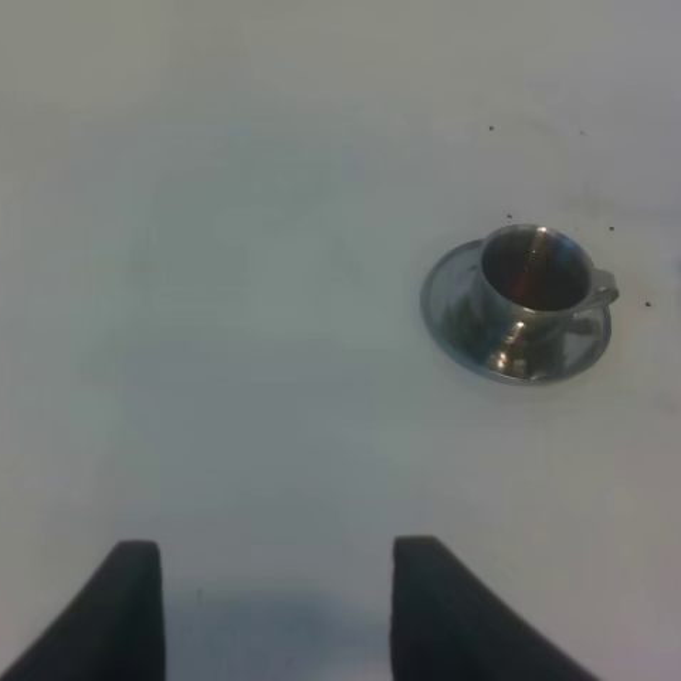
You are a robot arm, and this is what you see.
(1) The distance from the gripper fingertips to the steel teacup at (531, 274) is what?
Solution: About 0.318 meters
